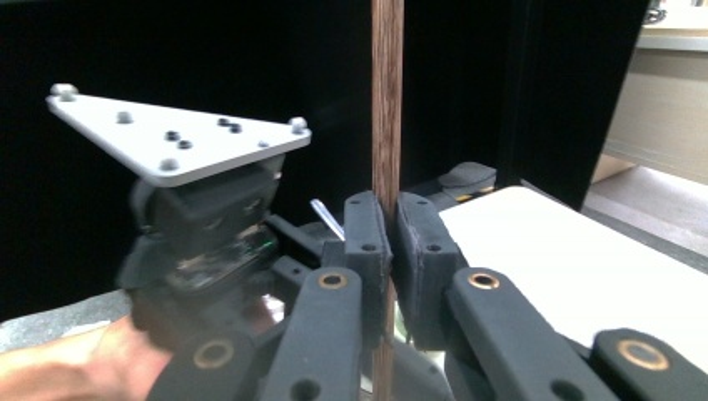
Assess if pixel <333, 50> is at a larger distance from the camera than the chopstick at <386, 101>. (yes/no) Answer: yes
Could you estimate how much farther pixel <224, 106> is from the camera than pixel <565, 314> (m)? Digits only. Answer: 0.794
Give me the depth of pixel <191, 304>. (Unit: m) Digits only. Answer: 0.144
